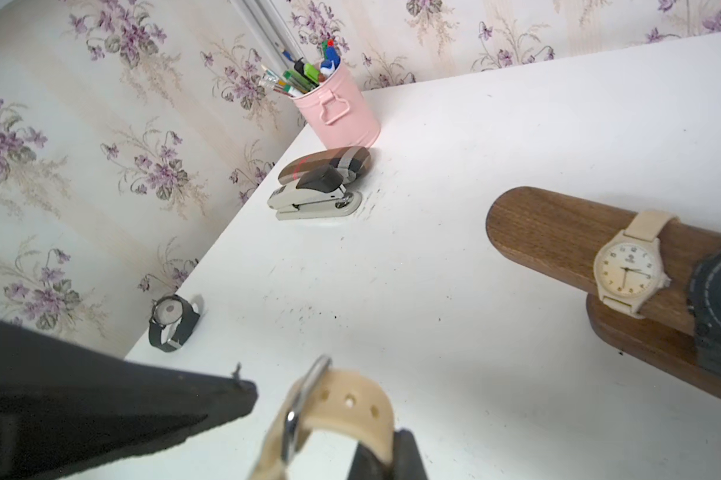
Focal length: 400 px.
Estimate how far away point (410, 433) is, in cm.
9.2
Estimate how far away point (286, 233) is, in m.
0.57
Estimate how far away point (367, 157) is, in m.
0.56
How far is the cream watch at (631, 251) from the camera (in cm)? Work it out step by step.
Actual size ≈ 5.0 cm
Edges: (628, 315), (634, 216)
Size in pixels = √((634 - 628)² + (315 - 216)²) = 99 px
Depth = focal length · actual size / size in pixels = 400 · 5.0 / 99 = 20.2 cm
